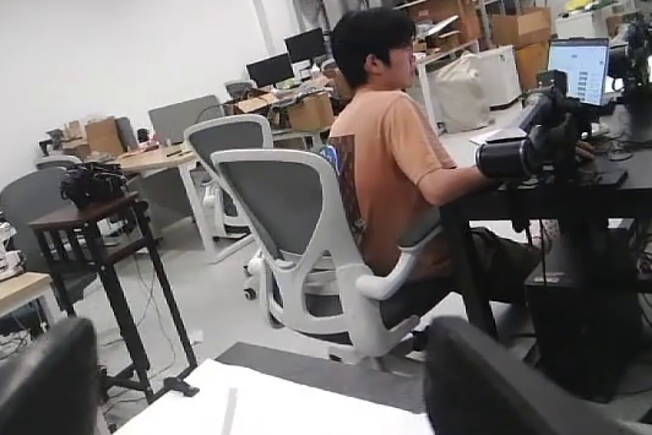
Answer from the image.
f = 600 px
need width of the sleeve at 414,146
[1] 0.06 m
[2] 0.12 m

[2]

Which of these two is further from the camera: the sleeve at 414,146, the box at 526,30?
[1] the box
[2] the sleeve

[1]

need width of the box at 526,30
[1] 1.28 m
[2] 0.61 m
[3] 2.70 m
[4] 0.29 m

[4]

